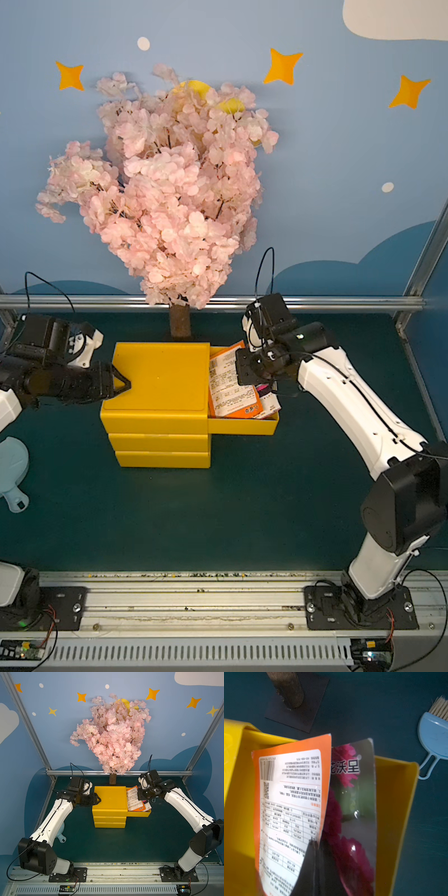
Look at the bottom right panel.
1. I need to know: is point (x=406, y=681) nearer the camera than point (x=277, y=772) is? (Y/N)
N
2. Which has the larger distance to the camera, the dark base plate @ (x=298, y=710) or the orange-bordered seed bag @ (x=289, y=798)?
the dark base plate
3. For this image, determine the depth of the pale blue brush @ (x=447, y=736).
12.0 in
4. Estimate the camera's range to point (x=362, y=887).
3.5 in
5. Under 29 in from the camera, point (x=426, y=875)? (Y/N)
Y
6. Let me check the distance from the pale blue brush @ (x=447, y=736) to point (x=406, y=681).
5.7 in
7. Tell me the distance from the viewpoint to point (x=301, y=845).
3.8 in
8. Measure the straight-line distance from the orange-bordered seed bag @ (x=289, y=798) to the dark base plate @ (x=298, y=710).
11.7 in
